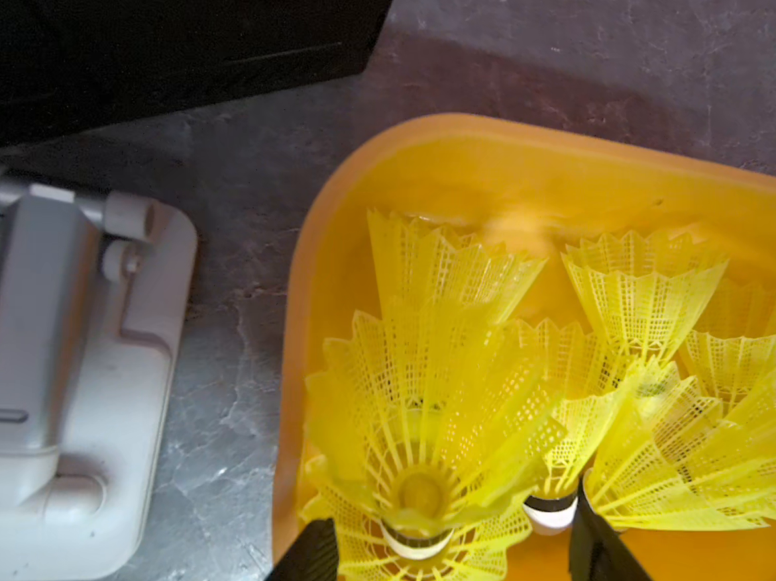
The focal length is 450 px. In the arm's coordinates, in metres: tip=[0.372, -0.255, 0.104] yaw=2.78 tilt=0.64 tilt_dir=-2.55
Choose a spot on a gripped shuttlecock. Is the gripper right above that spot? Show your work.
Gripped shuttlecock: pixel (396, 580)
Going straight down, the gripper lands at: (364, 431)
Gap right in the image ~ -0.007 m (measured parallel to the ground, though from here the point appears right of the landing spot)
Gap up in the image ~ -0.018 m
Image right, in the arm's axes = (cos(yaw), sin(yaw)) = (cos(2.78), sin(2.78)) = (-0.935, 0.354)
Image up, in the arm's axes = (-sin(yaw), cos(yaw)) = (-0.354, -0.935)
Move = gap right * image right + gap up * image up = -0.007 * (-0.935, 0.354) + (-0.018) * (-0.354, -0.935) = (0.013, 0.014) m
New position = tip + move = (0.372, -0.255) + (0.013, 0.014) = (0.385, -0.241) m
Length of the move = sqrt(0.013**2 + 0.014**2) = 0.019 m
Lined up (within 0.02 m)? 0.019 < 0.02, so yes
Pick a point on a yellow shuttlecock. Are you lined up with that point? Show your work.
Yellow shuttlecock: pixel (643, 282)
Going straight down, the gripper lands at: (364, 431)
Gap right in the image ~ 0.093 m
Gap up in the image ~ 0.054 m
Image right, in the arm's axes = (cos(yaw), sin(yaw)) = (cos(2.78), sin(2.78)) = (-0.935, 0.354)
Image up, in the arm's axes = (-sin(yaw), cos(yaw)) = (-0.354, -0.935)
Move = gap right * image right + gap up * image up = 0.093 * (-0.935, 0.354) + 0.054 * (-0.354, -0.935) = (-0.106, -0.018) m
New position = tip + move = (0.372, -0.255) + (-0.106, -0.018) = (0.266, -0.273) m
Length of the move = sqrt((-0.106)**2 + (-0.018)**2) = 0.108 m
Lined up (within 0.02 m)? 0.108 >= 0.02, so no
